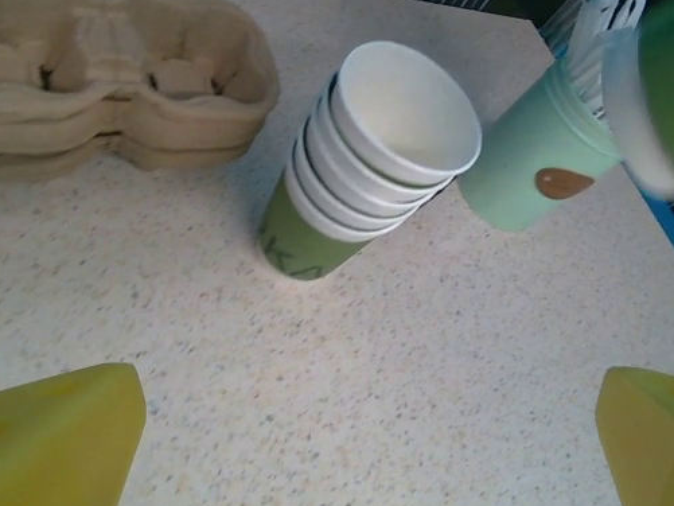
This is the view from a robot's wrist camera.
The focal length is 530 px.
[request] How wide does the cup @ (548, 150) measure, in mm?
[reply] 96
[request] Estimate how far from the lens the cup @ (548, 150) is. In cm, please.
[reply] 45.4
